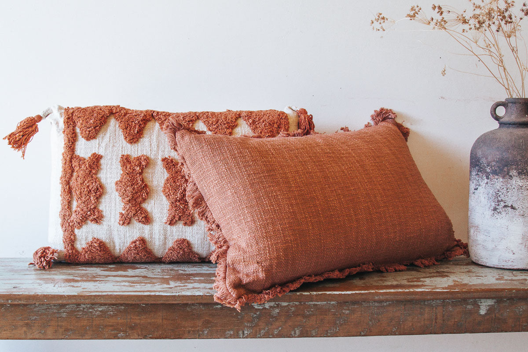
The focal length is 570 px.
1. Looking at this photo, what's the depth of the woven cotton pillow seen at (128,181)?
113.8 centimetres.
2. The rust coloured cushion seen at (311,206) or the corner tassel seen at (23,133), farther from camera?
The corner tassel.
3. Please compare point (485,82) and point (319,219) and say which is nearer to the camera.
Point (319,219).
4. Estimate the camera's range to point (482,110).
133.5 centimetres.
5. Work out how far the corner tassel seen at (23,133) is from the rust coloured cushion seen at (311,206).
60.9 centimetres.
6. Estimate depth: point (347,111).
132.5 centimetres.
